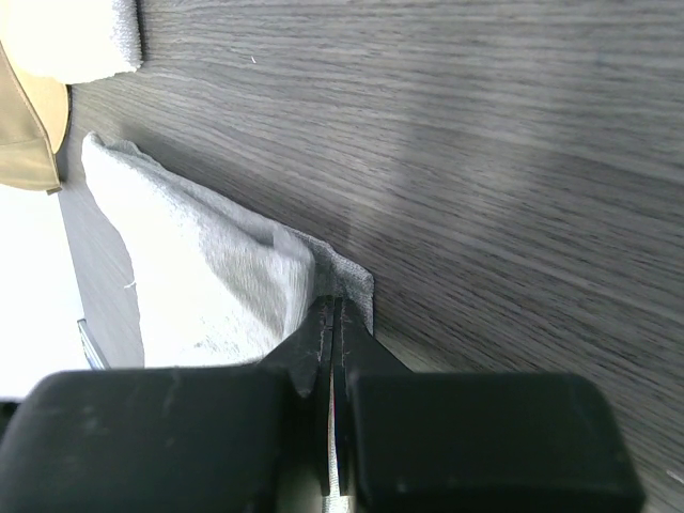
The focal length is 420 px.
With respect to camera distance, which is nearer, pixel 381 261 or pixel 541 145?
pixel 541 145

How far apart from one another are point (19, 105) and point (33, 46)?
155 millimetres

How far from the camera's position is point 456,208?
0.357ft

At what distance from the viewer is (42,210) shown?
632 millimetres

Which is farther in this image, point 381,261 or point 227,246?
point 227,246

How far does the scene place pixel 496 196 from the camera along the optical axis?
3.92 inches

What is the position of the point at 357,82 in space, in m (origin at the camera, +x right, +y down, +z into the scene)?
(0.004, -0.051, 0.123)

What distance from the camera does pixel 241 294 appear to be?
0.196 meters

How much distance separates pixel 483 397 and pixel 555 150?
72mm

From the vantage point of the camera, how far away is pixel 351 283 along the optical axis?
0.146 m

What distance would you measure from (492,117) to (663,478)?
0.281 feet

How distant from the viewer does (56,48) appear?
0.265m

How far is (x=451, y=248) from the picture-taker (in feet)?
0.370

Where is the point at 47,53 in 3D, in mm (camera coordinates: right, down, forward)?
(-200, -136, 280)

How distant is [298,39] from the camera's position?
137 millimetres

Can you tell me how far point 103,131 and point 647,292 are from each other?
37.3 cm

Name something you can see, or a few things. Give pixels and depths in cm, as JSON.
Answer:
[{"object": "towel", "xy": [87, 36], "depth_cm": 22.8}, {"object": "napkin", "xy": [204, 273], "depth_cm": 21.7}]

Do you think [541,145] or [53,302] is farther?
[53,302]
